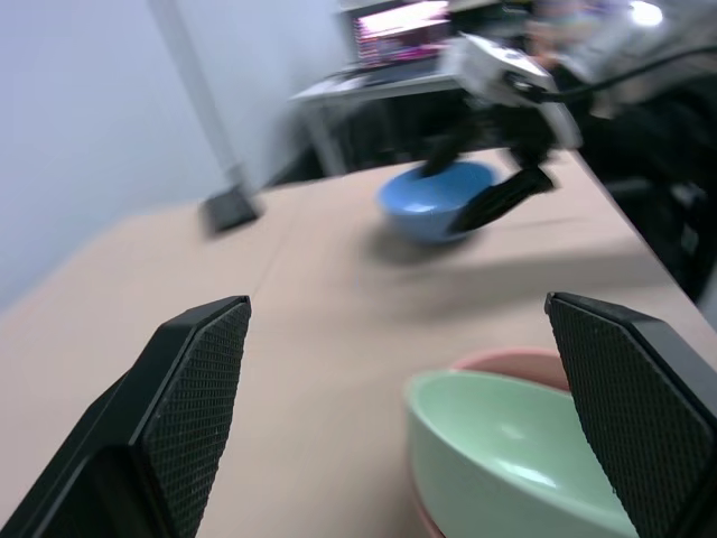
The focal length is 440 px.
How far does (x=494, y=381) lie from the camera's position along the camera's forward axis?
9.32 inches

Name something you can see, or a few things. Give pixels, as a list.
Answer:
- blue bowl (436, 202)

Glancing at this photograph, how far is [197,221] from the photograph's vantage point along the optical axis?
70.3 centimetres

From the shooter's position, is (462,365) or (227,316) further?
(462,365)

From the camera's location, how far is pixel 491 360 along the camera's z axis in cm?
25.8

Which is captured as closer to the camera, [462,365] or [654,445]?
[654,445]

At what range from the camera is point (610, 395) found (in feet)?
0.25

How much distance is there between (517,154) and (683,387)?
0.31 m

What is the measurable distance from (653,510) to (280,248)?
51.5cm

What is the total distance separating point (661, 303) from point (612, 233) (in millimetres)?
108

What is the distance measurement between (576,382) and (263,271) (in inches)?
17.87

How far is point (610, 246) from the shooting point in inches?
16.08

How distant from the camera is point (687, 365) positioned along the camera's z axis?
66mm

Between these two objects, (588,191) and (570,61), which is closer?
(570,61)

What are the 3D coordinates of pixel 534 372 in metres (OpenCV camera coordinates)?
(0.101, 0.058, 0.251)

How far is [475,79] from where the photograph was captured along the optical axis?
317 mm

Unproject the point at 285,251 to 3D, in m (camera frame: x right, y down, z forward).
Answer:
(-0.090, -0.024, 0.545)

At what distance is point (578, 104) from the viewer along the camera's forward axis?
320 millimetres
